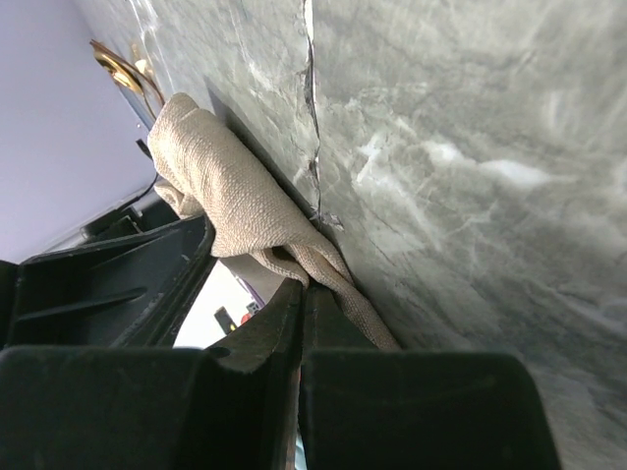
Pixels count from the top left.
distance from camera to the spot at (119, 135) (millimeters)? 681 millimeters
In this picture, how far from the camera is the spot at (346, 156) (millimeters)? 80 millimeters
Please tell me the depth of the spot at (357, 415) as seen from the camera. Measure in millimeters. 30 millimeters
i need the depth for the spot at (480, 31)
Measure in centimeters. 3.8 centimeters
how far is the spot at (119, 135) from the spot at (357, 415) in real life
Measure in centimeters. 76.0 centimeters
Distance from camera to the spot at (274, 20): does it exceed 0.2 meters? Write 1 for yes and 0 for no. 0
